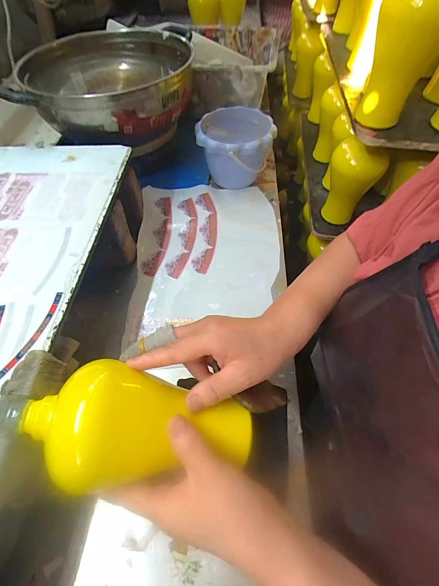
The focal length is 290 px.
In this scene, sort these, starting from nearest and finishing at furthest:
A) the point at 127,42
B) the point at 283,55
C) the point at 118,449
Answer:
the point at 118,449, the point at 127,42, the point at 283,55

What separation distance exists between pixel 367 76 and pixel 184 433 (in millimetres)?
672

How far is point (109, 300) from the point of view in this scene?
0.48m

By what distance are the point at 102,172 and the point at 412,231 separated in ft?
1.43

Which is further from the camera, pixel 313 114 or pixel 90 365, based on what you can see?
pixel 313 114

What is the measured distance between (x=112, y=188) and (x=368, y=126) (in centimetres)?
41.6

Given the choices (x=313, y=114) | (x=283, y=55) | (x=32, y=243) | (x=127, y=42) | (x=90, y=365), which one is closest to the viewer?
(x=90, y=365)

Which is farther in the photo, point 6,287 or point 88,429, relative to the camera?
point 6,287

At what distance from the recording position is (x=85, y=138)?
55.2 cm

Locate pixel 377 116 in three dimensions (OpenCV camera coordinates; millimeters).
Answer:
(250, -279, 451)

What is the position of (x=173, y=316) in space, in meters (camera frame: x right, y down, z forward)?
(-0.074, 0.037, 0.461)

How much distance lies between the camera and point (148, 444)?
0.23 metres

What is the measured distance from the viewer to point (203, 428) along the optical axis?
0.826 feet

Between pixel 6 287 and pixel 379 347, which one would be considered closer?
pixel 379 347

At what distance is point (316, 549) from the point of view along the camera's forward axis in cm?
22.6

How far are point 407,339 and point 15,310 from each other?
0.39 meters

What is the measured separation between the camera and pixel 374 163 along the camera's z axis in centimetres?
53.4

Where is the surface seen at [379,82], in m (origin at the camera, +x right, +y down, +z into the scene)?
(0.239, -0.313, 0.426)

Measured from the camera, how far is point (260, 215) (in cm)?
59.0

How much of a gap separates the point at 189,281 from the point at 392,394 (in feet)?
1.15

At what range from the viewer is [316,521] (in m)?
0.30

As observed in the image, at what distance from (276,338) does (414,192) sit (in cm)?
17.8

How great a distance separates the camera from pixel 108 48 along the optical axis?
2.286 feet
